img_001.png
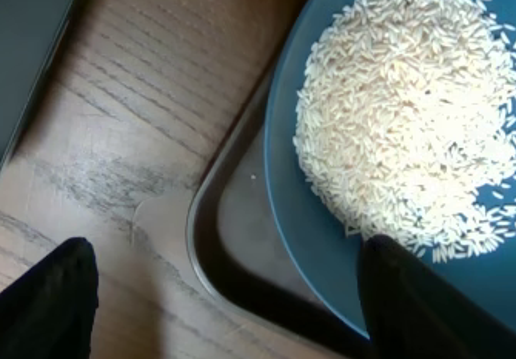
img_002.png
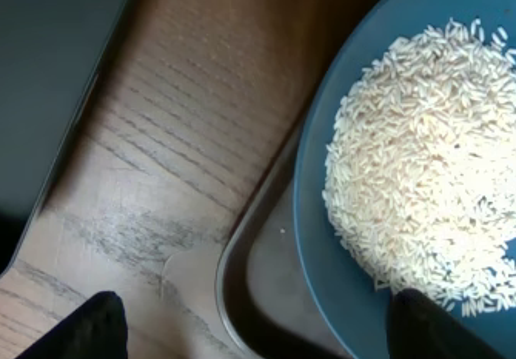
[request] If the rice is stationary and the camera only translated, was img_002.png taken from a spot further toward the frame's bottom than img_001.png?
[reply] no
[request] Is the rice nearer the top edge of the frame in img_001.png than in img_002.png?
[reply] yes
